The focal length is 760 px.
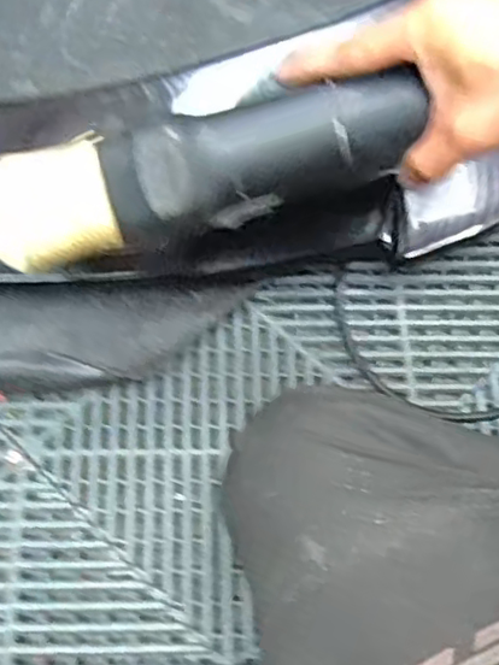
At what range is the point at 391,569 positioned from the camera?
0.388 meters

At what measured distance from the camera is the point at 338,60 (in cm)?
40.1

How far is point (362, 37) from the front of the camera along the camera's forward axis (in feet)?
1.284

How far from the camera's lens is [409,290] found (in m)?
0.610

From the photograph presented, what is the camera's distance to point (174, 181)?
395 millimetres

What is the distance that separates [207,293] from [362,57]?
9.53 inches

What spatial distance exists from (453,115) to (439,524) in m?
0.207

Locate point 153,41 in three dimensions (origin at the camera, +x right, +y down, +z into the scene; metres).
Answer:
(-0.087, -0.264, 0.681)

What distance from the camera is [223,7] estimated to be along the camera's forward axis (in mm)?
699

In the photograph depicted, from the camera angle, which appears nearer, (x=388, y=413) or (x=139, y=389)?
(x=388, y=413)

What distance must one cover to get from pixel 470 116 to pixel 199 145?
13.9cm

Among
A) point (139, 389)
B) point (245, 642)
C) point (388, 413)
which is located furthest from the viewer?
point (139, 389)

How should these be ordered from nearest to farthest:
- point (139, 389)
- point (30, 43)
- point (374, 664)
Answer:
point (374, 664), point (139, 389), point (30, 43)

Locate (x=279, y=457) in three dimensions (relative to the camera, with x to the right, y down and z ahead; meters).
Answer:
(0.016, 0.068, 0.420)

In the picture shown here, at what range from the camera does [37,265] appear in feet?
1.362

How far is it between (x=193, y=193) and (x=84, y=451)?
0.226m

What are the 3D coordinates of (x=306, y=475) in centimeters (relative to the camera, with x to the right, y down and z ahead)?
(3.0, 7.6, 41.0)

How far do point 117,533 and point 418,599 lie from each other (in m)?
0.220

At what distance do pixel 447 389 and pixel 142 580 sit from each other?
0.262 meters

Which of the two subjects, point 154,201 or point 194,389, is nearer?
point 154,201

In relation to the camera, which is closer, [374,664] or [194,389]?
[374,664]

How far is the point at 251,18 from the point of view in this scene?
698mm

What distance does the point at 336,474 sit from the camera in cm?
40.6
